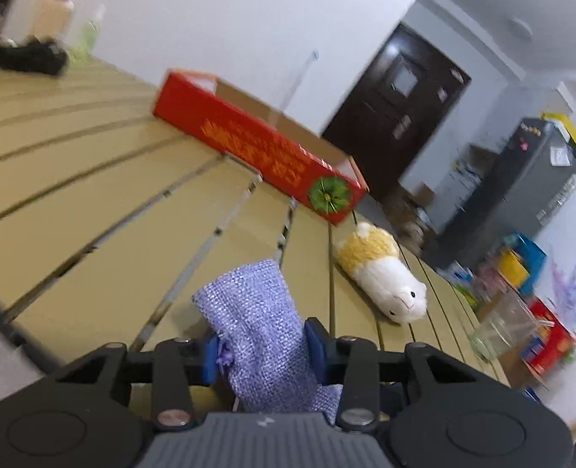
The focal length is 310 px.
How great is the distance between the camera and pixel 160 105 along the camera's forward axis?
39.9cm

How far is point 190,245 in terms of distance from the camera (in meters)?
0.23

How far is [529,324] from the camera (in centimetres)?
37.5

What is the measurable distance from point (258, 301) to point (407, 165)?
396.1cm

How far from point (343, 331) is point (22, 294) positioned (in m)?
0.23

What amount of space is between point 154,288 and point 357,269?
21.1 cm

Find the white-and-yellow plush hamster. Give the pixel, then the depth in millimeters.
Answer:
(381, 275), 301 millimeters

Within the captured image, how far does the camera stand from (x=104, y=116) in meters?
0.32

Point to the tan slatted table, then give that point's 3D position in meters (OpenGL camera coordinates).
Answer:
[59,202], at (-0.155, 0.024, -0.173)

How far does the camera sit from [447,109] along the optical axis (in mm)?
3342

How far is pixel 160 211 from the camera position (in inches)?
9.28

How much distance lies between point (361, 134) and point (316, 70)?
92.45 inches

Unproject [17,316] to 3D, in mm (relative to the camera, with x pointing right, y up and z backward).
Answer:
(-124, -37, -101)

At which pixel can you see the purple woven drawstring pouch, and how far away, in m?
(259, 324), 0.140 m

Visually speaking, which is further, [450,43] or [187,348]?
[450,43]

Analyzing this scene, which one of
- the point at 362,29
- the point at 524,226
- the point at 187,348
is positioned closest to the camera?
the point at 187,348

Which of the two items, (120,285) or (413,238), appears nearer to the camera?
(120,285)

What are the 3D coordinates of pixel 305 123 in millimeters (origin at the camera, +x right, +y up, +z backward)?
(95, 572, -1567)

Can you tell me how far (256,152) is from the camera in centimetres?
41.7

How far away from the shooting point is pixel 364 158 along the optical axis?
3748mm
